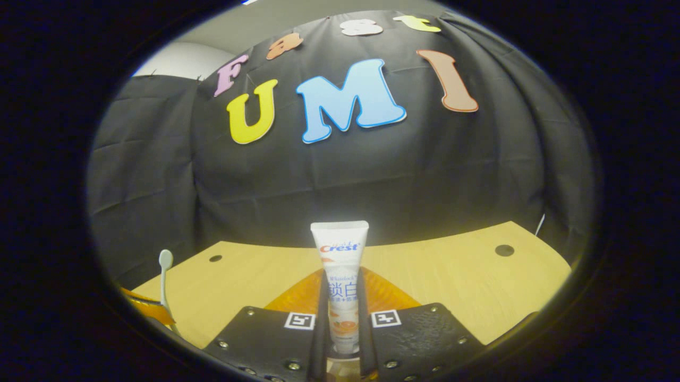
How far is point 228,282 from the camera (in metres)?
0.29

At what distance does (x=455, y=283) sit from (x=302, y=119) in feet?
2.14

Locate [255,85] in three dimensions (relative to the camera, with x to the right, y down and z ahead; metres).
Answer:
(-0.396, -0.586, 0.555)

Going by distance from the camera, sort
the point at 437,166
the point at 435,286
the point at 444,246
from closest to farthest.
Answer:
the point at 435,286
the point at 444,246
the point at 437,166

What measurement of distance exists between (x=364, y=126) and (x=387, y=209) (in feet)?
0.96

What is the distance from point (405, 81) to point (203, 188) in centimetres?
105.6

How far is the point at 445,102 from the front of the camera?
374 mm

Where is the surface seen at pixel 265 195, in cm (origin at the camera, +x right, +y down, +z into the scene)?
(-29.1, -0.1, 61.2)

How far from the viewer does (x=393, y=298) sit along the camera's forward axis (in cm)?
8.5

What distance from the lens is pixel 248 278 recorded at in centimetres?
31.7

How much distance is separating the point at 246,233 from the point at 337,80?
802 mm

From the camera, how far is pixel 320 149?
0.52 m

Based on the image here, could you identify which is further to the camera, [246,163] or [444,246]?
[246,163]

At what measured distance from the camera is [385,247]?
0.39 metres

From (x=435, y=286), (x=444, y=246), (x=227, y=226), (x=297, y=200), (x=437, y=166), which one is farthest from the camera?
(x=227, y=226)

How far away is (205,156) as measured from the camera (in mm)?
680

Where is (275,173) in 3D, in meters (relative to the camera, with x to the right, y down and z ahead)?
(-0.237, -0.091, 0.583)

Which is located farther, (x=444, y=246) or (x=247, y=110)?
(x=247, y=110)

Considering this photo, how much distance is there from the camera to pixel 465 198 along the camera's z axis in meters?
0.42

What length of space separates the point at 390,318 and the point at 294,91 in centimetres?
71.4

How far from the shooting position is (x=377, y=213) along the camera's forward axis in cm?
50.4

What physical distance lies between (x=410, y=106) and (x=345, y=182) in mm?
337

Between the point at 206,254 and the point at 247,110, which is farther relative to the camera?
the point at 247,110
